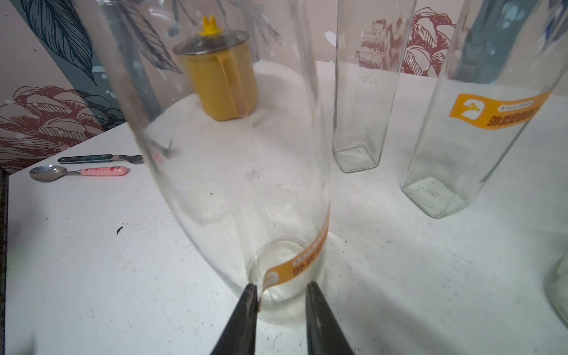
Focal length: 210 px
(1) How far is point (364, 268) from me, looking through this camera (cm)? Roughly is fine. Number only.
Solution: 20
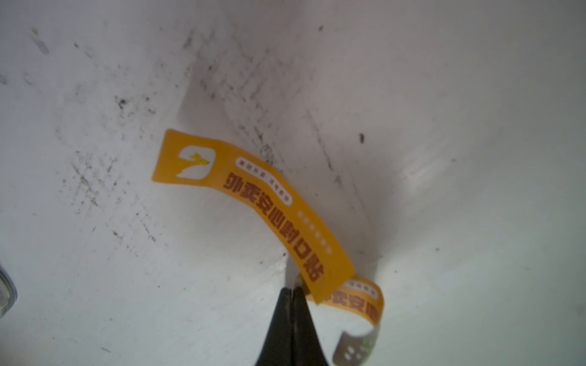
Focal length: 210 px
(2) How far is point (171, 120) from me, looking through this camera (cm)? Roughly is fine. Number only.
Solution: 8
